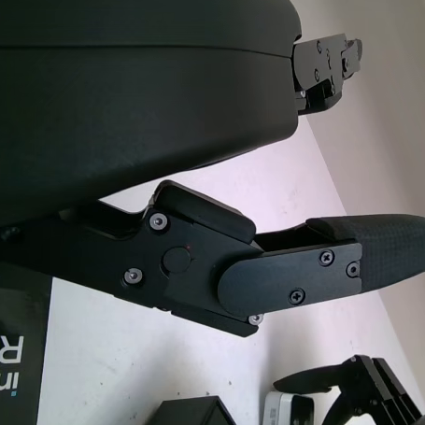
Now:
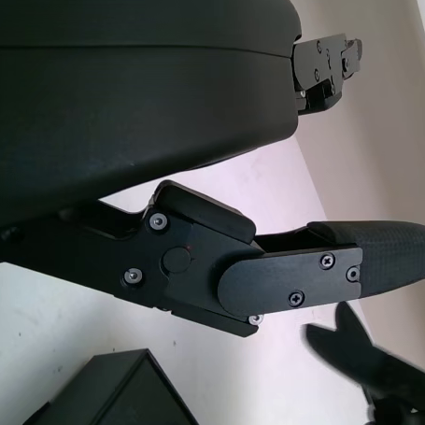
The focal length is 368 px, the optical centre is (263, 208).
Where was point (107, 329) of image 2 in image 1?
[172, 373]
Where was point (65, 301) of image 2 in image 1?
[137, 348]
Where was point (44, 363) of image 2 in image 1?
[121, 411]
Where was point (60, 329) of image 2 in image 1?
[133, 376]
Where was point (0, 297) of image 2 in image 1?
[84, 349]
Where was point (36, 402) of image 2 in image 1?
out of view
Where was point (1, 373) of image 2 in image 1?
[88, 422]
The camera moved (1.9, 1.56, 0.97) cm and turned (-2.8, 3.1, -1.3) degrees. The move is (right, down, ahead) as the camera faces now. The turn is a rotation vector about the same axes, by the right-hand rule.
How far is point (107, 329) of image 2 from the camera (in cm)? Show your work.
Match in image 1: (172, 373)
Lens distortion: small
With the camera's turn undone = (172, 373) rotated by (2.8, -3.1, 1.3) degrees = (149, 352)
Parallax in x = 149 − 107 = 42 px
Pixels from centre = 149 − 263 = -114 px
Depth = (focal length × move right − pixels from centre × move ahead) / parallax = (368 × 1.9 − (-114) × 0.97) / 42 = (699.2 − (-110.58)) / 42 = 809.78 / 42 = 19.3 cm
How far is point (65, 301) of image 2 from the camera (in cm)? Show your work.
Match in image 1: (137, 348)
Lens distortion: small
With the camera's turn undone = (137, 348) rotated by (2.8, -3.1, 1.3) degrees = (114, 327)
Parallax in x = 114 − 65 = 49 px
Pixels from centre = 114 − 263 = -149 px
Depth = (focal length × move right − pixels from centre × move ahead) / parallax = (368 × 1.9 − (-149) × 0.97) / 49 = (699.2 − (-144.53)) / 49 = 843.73 / 49 = 17.2 cm
